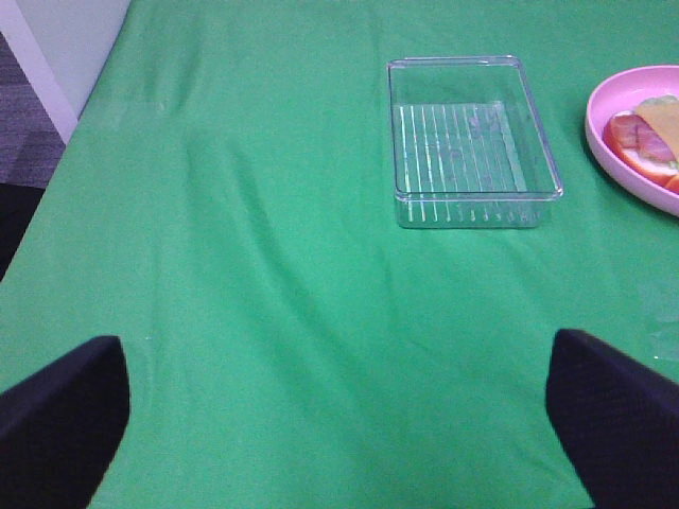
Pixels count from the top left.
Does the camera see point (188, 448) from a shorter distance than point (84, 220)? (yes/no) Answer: yes
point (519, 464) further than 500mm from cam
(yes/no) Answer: no
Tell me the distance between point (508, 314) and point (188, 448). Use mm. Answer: 248mm
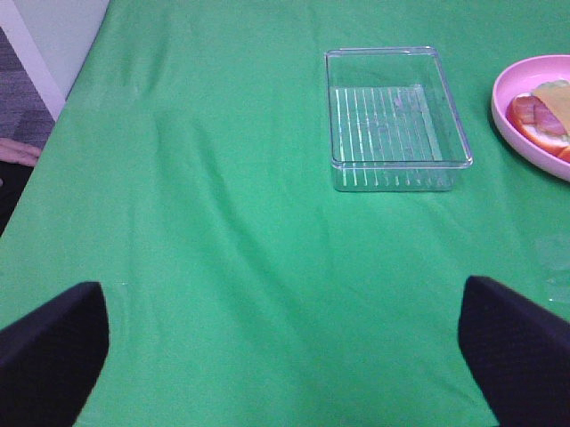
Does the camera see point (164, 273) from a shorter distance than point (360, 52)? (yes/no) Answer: yes
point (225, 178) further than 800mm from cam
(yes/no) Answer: no
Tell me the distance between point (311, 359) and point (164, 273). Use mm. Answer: 152mm
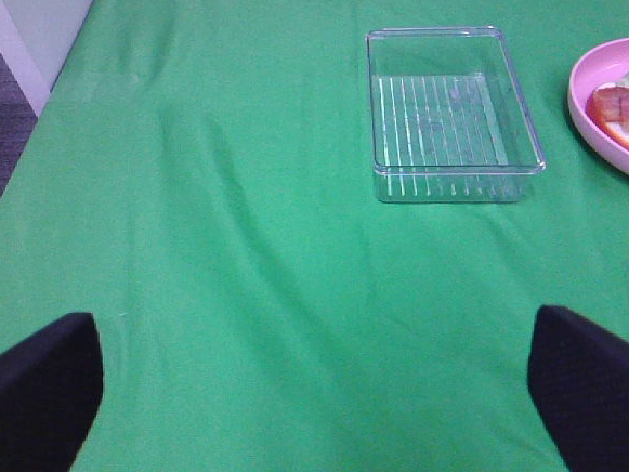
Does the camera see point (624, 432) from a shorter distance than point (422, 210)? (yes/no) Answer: yes
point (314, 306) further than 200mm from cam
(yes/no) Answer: yes
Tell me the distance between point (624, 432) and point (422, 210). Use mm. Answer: 366mm
